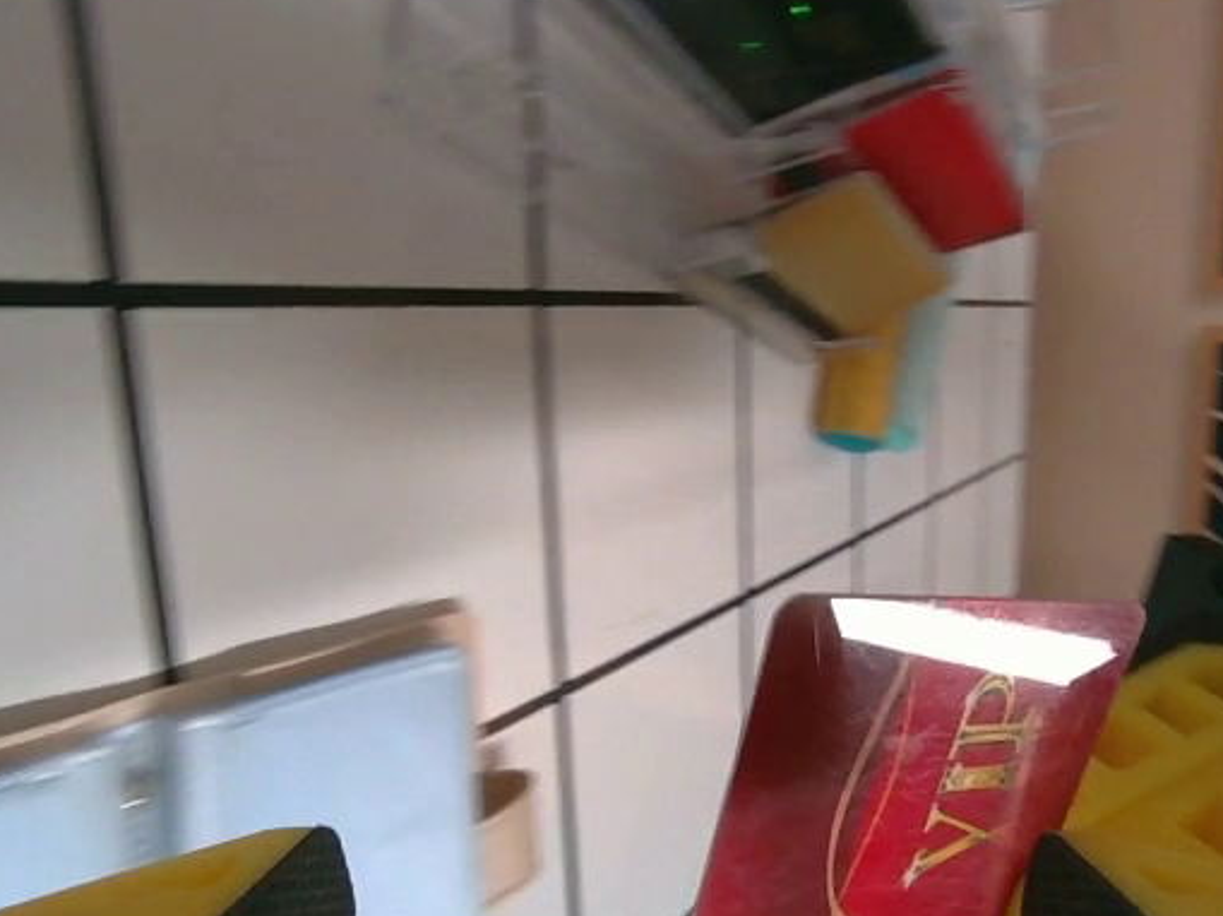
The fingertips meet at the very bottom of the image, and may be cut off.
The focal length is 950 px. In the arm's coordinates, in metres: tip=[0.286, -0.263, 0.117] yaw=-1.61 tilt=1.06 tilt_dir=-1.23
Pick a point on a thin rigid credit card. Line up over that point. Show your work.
Thin rigid credit card: at (883, 871)
Where the gripper would land: (110, 699)
Gap right in the image: about 0.024 m
Gap up in the image: about -0.008 m
Image right, in the arm's axes = (cos(yaw), sin(yaw)) = (cos(-1.61), sin(-1.61)) = (-0.039, -0.999)
Image up, in the arm's axes = (-sin(yaw), cos(yaw)) = (0.999, -0.039)
Move = gap right * image right + gap up * image up = 0.024 * (-0.039, -0.999) + (-0.008) * (0.999, -0.039) = (-0.009, -0.024) m
Target = tip + move = (0.286, -0.263) + (-0.009, -0.024) = (0.277, -0.287) m
Length of the move = sqrt((-0.009)^2 + (-0.024)^2) = 0.026 m
Lined up before moving (within 0.02 m)? 0.026 >= 0.02, so no
